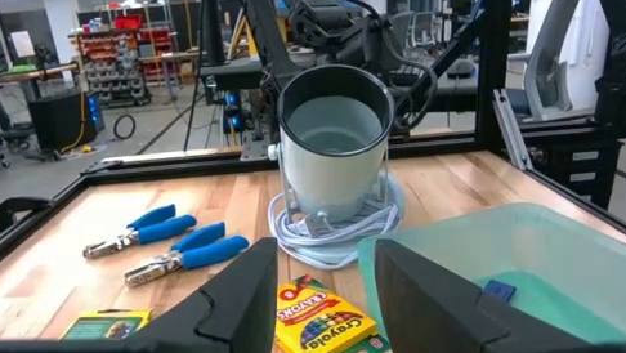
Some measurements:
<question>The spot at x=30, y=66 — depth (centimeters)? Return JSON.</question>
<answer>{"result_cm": 375.2}</answer>
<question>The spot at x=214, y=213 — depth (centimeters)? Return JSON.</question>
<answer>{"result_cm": 57.4}</answer>
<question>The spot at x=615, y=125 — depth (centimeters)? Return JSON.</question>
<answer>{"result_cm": 72.6}</answer>
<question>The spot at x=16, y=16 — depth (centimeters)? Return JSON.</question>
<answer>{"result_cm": 408.2}</answer>
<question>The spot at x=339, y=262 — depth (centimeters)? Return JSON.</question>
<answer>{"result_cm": 42.7}</answer>
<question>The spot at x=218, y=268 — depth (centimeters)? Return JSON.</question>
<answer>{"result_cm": 44.4}</answer>
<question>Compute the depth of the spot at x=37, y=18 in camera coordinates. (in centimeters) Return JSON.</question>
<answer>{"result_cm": 415.1}</answer>
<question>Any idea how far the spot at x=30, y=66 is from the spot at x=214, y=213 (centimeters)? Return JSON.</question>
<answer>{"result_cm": 420.2}</answer>
